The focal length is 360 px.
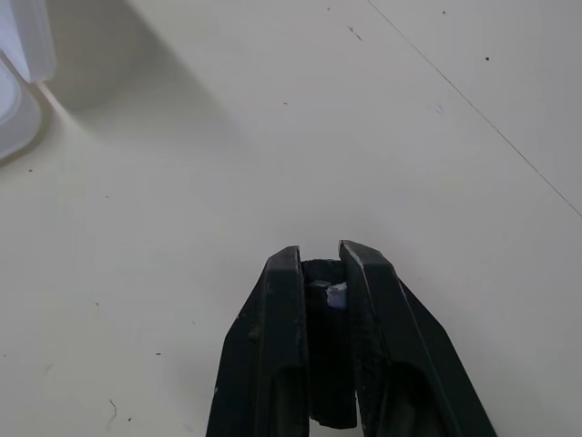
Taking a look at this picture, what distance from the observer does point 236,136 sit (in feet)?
0.532

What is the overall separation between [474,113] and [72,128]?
0.195 m

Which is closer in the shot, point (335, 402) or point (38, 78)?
point (335, 402)

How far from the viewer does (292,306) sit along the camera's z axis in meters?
0.068

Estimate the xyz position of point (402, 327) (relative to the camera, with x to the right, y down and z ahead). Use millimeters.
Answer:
(20, 19, 64)

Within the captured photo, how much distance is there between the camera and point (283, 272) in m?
0.077

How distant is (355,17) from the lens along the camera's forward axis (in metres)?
0.202

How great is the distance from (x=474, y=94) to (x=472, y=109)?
10mm

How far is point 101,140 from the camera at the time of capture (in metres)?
0.151

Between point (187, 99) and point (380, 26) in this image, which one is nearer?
point (187, 99)

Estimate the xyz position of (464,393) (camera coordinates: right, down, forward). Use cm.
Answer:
(2.8, 2.8, 5.8)

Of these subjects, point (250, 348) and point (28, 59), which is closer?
point (250, 348)

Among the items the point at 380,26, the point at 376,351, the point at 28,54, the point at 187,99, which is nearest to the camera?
the point at 376,351

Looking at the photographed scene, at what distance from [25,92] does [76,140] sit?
0.102 ft

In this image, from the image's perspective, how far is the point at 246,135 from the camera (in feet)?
0.535

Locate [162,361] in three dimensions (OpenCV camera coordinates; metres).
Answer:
(-0.043, 0.048, 0.120)

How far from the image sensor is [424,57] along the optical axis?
19.9 cm

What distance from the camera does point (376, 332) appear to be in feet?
0.207

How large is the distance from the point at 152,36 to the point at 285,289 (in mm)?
161

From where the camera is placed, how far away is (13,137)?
143 mm

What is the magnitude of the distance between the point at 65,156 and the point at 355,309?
137mm

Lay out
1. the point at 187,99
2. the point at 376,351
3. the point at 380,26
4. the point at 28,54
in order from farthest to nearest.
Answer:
the point at 380,26 > the point at 187,99 > the point at 28,54 > the point at 376,351

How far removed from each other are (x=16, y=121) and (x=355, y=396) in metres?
0.165
